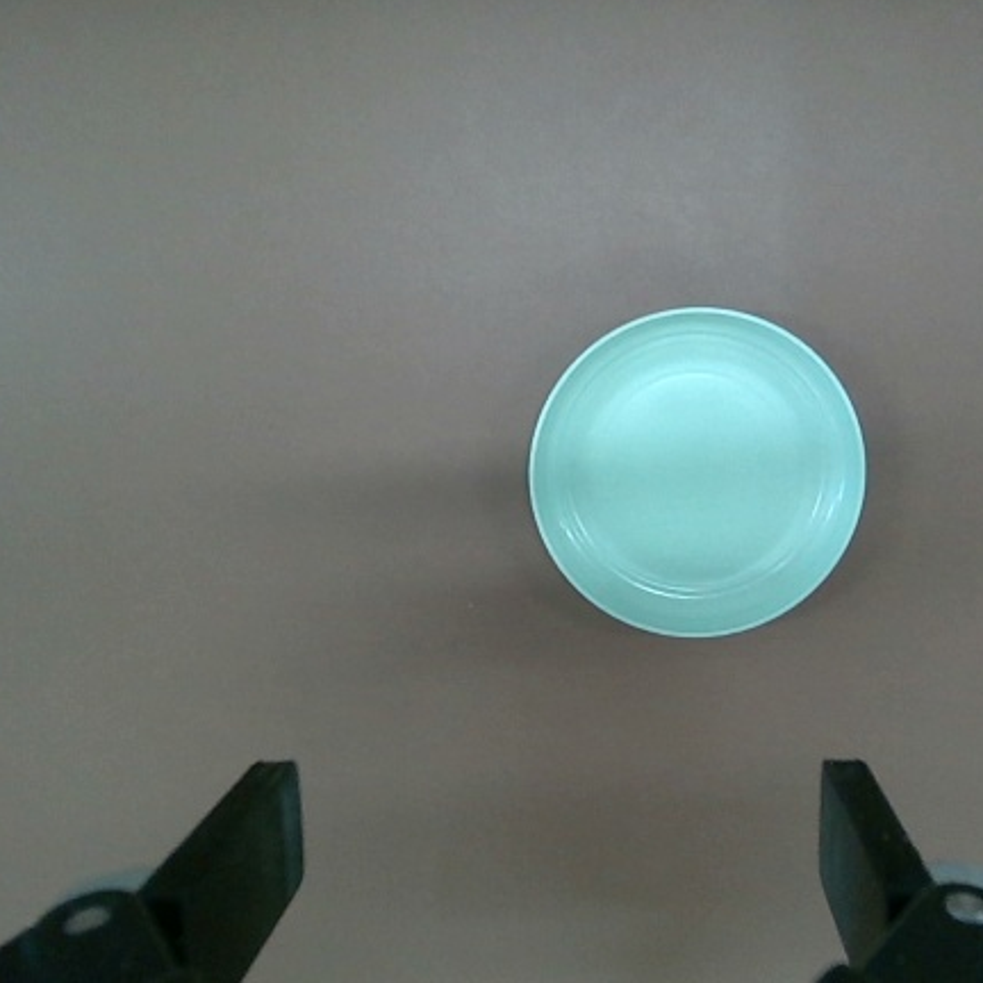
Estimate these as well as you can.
What's the green plate's width? Answer in m. No need to be exact.

0.20 m

